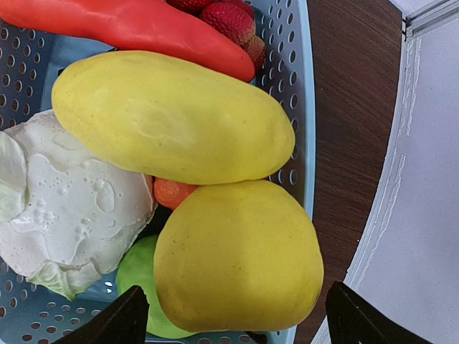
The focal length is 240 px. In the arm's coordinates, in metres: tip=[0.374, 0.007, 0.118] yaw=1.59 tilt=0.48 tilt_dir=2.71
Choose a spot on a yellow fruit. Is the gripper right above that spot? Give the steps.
Yellow fruit: at (239, 266)
Spot straight below the gripper: (237, 300)
Offset right in the picture ≈ -0.002 m
Offset up in the picture ≈ 0.021 m
Picture right, in the arm's axes = (cos(yaw), sin(yaw)) = (cos(1.59), sin(1.59)) = (-0.019, 1.000)
Picture up, in the arm's axes = (-sin(yaw), cos(yaw)) = (-1.000, -0.019)
Move = offset right × picture right + offset up × picture up = -0.002 × (-0.019, 1.000) + 0.021 × (-1.000, -0.019) = (-0.021, -0.002) m
Target = tip + move = (0.374, 0.007) + (-0.021, -0.002) = (0.353, 0.005) m
Length of the move = √((-0.021)² + (-0.002)²) = 0.021 m
Lined up (within 0.02 m)? 0.021 ≥ 0.02, so no
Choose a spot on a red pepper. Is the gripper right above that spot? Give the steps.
Red pepper: at (150, 25)
Spot straight below the gripper: (237, 300)
Offset right in the picture ≈ -0.037 m
Offset up in the picture ≈ 0.123 m
Picture right, in the arm's axes = (cos(yaw), sin(yaw)) = (cos(1.59), sin(1.59)) = (-0.019, 1.000)
Picture up, in the arm's axes = (-sin(yaw), cos(yaw)) = (-1.000, -0.019)
Move = offset right × picture right + offset up × picture up = -0.037 × (-0.019, 1.000) + 0.123 × (-1.000, -0.019) = (-0.122, -0.039) m
Target = tip + move = (0.374, 0.007) + (-0.122, -0.039) = (0.252, -0.032) m
Length of the move = √((-0.122)² + (-0.039)²) = 0.128 m
Lined up (within 0.02 m)? 0.128 ≥ 0.02, so no
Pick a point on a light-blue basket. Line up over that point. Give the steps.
Light-blue basket: at (289, 55)
Spot straight below the gripper: (237, 300)
Offset right in the picture ≈ 0.044 m
Offset up in the picture ≈ 0.127 m
Picture right, in the arm's axes = (cos(yaw), sin(yaw)) = (cos(1.59), sin(1.59)) = (-0.019, 1.000)
Picture up, in the arm's axes = (-sin(yaw), cos(yaw)) = (-1.000, -0.019)
Move = offset right × picture right + offset up × picture up = 0.044 × (-0.019, 1.000) + 0.127 × (-1.000, -0.019) = (-0.128, 0.042) m
Target = tip + move = (0.374, 0.007) + (-0.128, 0.042) = (0.246, 0.049) m
Length of the move = √((-0.128)² + 0.042²) = 0.135 m
Lined up before the move (within 0.02 m)? 0.135 ≥ 0.02, so no
